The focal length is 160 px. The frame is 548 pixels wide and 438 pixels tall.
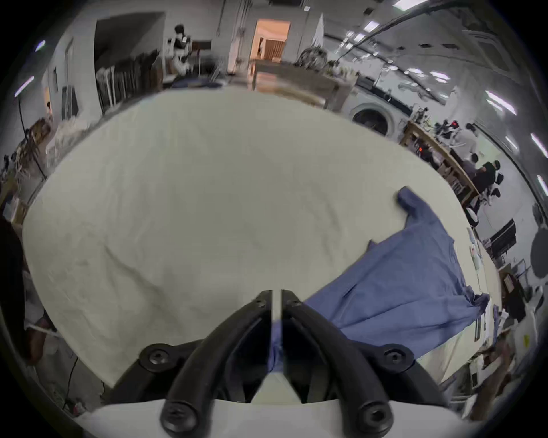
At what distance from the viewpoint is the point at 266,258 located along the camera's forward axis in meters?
0.21

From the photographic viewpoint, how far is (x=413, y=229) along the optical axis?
307mm

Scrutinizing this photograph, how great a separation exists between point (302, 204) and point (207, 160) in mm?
197

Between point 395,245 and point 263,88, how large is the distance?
178.4 centimetres

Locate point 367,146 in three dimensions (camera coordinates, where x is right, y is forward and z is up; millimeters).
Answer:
(364, 530, 285)

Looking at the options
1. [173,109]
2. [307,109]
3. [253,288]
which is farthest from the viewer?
[307,109]

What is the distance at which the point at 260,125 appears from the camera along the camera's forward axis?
16.25 inches

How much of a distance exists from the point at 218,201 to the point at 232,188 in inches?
1.36

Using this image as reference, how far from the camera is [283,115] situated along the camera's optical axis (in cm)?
50.5

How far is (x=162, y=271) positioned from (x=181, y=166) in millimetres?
192

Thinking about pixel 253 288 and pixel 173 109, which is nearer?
pixel 253 288

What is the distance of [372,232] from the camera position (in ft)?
0.90

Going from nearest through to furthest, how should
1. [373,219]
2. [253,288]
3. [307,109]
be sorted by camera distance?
1. [253,288]
2. [373,219]
3. [307,109]

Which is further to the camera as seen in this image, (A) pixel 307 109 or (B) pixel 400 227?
(A) pixel 307 109

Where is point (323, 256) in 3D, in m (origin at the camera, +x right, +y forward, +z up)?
(0.072, 0.226, -0.055)

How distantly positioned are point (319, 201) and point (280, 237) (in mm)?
109

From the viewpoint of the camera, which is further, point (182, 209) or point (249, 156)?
point (249, 156)

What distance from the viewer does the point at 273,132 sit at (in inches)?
15.82

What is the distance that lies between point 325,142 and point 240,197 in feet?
1.13

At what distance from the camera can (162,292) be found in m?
0.15

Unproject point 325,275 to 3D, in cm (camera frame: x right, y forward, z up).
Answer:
(7.1, 21.1, -7.8)

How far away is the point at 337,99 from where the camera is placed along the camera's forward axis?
1134mm

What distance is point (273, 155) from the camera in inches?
13.12
